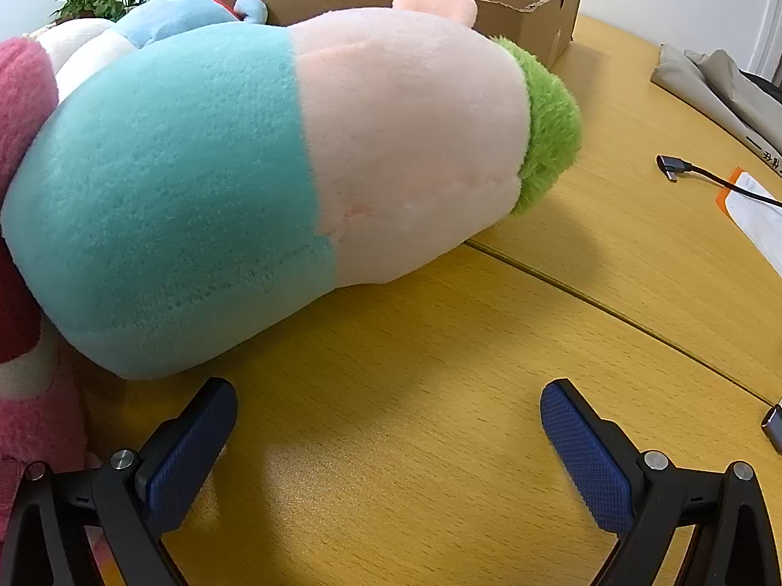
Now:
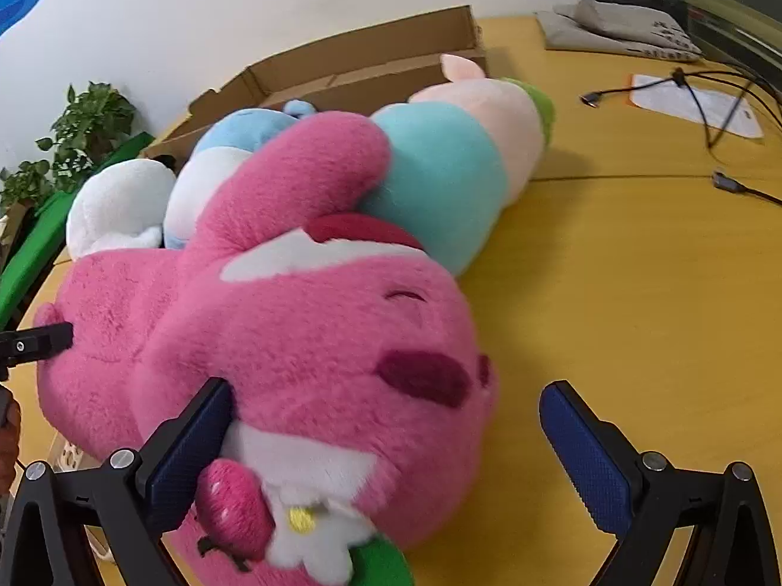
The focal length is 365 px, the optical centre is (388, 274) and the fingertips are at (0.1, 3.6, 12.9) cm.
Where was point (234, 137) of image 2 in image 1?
[135, 24]
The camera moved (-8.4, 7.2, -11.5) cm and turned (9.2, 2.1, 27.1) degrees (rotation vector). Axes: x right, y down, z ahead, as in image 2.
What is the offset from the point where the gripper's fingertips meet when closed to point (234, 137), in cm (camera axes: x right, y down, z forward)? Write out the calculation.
In image 1: (135, 24)
Lens distortion: too large to triangulate
Depth by eye ~ 27.0 cm
Right of the camera ~ -12.9 cm
Down from the camera ~ -11.5 cm
Offset = (right, down, depth) - fingertips = (-12.9, -11.5, 27.0) - (0.1, 3.6, 12.9) = (-13.0, -15.1, 14.1) cm
Between the fingers? no
